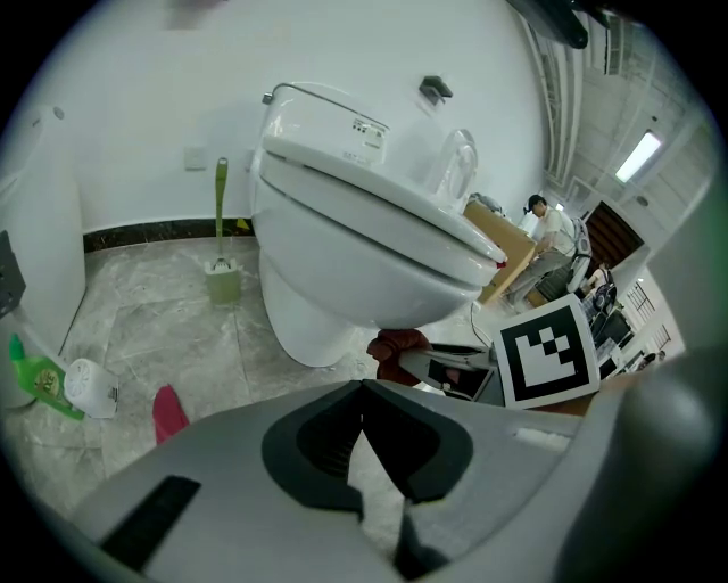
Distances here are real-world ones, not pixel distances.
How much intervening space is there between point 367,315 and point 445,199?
1.049 meters

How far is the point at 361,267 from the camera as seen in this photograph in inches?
4.87

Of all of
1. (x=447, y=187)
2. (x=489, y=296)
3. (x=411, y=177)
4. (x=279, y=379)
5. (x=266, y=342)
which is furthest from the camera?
(x=489, y=296)

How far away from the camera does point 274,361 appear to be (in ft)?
1.286

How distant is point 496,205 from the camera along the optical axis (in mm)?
1155

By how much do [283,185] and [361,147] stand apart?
481 mm

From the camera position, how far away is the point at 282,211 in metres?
0.139

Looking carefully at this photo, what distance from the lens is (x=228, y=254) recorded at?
0.601 metres

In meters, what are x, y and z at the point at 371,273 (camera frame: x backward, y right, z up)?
(-0.124, 0.007, 0.014)

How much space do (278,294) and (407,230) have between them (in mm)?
398

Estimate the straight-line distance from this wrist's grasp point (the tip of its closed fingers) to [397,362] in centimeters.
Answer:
10.6

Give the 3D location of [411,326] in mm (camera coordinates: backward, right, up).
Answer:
(-167, 49, -34)

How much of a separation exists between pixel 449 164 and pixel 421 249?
3.345 feet

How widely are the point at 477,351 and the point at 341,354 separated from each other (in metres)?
0.356

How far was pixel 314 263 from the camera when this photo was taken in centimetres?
14.4

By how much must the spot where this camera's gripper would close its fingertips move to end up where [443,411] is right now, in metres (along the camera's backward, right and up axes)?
(0.045, 0.029, -0.001)

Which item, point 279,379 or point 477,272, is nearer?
point 477,272

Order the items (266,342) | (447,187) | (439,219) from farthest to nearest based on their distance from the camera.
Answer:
(447,187)
(266,342)
(439,219)

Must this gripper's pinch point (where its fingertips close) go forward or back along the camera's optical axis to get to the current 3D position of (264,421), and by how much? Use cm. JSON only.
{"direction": "back", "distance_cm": 5.4}

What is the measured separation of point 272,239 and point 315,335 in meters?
0.238

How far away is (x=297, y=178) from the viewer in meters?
0.114

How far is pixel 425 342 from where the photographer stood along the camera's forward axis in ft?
0.650

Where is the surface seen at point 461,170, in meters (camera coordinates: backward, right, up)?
(-0.890, 0.650, 0.803)

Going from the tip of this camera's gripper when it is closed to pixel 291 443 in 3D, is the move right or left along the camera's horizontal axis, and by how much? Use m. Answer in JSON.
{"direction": "left", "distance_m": 0.033}

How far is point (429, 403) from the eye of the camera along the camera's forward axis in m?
0.073

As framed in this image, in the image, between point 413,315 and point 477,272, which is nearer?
point 477,272

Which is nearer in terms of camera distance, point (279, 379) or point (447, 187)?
point (279, 379)
